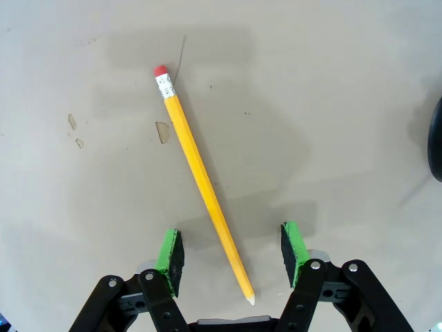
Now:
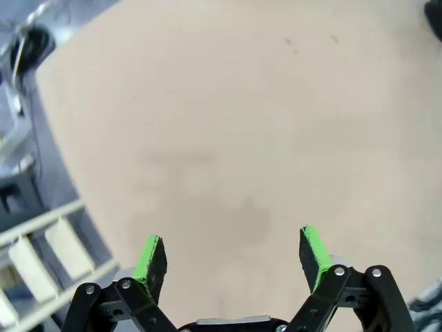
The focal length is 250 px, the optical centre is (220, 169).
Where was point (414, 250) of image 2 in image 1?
out of view
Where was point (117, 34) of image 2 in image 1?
out of view
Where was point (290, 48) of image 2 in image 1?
[80, 134]
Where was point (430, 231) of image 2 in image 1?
out of view
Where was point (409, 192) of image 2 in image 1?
out of view
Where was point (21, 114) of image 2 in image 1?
out of view
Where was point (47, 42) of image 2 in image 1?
out of view
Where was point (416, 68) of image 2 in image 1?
[363, 214]
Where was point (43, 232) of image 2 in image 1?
out of view
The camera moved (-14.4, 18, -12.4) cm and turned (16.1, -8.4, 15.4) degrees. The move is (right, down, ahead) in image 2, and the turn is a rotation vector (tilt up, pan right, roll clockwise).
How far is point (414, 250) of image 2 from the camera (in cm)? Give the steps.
Same point in image 1: out of view, so can't triangulate
Estimated depth ≈ 27.7 cm
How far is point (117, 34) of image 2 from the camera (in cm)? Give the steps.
Same point in image 1: out of view, so can't triangulate
Estimated depth ≈ 27.9 cm
